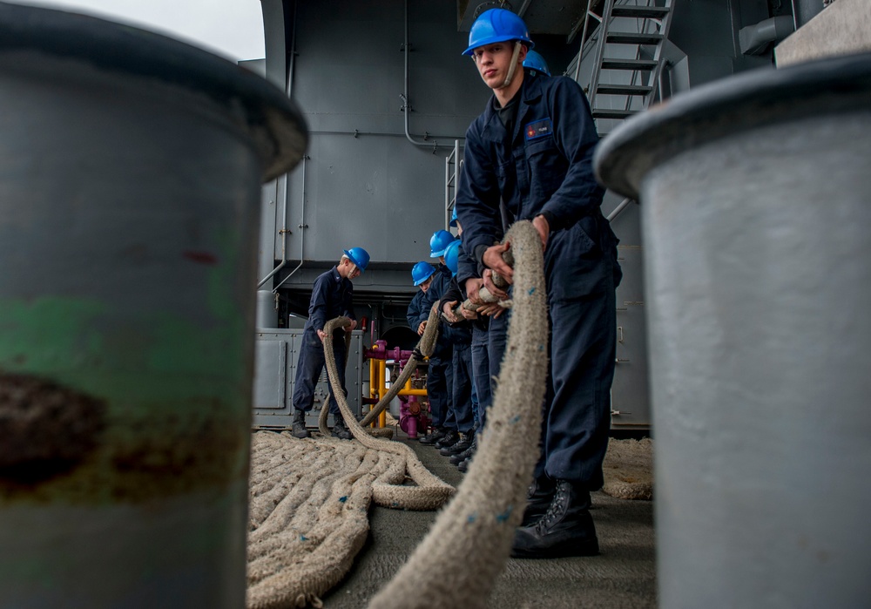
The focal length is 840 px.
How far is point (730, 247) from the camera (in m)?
1.465
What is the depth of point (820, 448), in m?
1.406
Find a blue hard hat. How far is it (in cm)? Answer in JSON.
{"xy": [497, 30], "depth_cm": 327.0}
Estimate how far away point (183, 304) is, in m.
1.458
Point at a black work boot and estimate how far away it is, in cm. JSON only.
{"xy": [560, 528], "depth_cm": 265.7}
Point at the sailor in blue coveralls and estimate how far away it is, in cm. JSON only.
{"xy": [577, 266], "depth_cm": 291.3}
